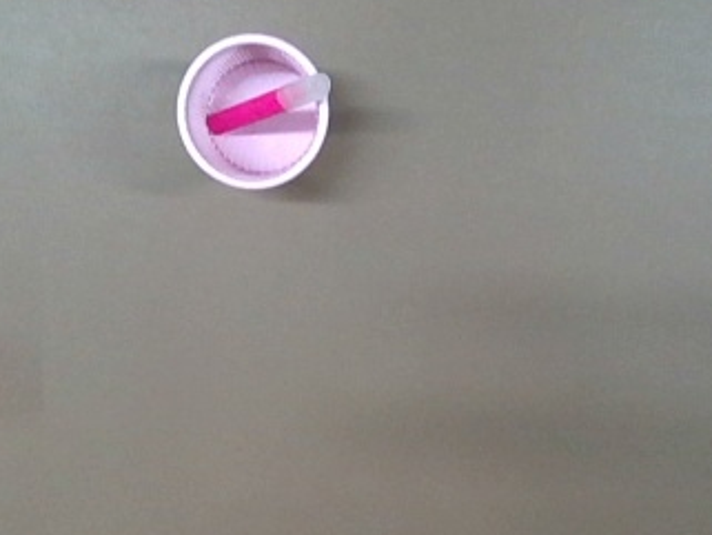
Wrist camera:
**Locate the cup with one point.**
x=189, y=118

